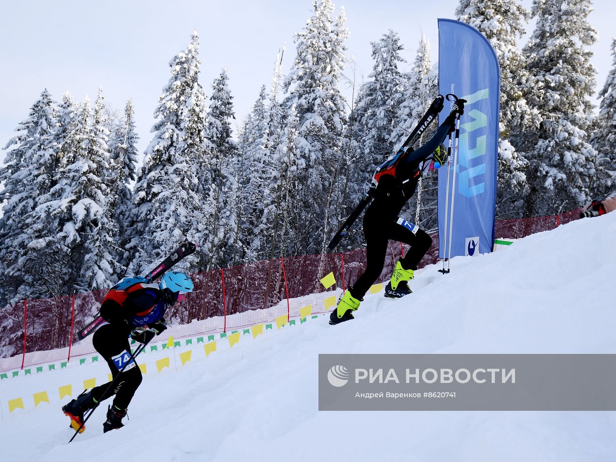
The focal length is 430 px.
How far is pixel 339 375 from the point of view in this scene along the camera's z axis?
3.00m

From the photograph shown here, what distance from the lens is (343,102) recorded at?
24958mm

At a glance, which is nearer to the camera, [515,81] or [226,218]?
[515,81]

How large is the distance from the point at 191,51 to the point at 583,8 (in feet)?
66.4

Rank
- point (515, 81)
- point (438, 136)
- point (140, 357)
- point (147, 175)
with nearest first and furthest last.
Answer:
point (438, 136) < point (140, 357) < point (515, 81) < point (147, 175)

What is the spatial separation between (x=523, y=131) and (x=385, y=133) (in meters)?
8.72

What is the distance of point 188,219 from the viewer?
2286 cm

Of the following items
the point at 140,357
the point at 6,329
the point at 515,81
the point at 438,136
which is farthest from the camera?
the point at 515,81

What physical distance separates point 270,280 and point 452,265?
1027 cm

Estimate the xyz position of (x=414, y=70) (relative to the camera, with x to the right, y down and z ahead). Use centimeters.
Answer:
(665, -1002, 2694)

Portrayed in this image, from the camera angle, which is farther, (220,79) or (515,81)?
(220,79)

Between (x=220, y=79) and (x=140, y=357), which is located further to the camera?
(x=220, y=79)

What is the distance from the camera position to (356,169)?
27.9 meters

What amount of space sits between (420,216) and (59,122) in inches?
851

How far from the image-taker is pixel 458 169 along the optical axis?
8.48 meters

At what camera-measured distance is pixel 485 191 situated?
842cm

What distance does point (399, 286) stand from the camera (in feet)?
18.4

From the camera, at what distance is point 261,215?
2587 centimetres

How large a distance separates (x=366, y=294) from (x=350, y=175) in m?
20.4

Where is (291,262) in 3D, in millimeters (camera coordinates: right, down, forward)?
(-576, 1124, 15636)

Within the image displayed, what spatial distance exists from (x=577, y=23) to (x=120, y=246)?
27687 mm

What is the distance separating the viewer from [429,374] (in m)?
2.71

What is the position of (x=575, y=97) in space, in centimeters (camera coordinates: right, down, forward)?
(1325, -660, 2110)
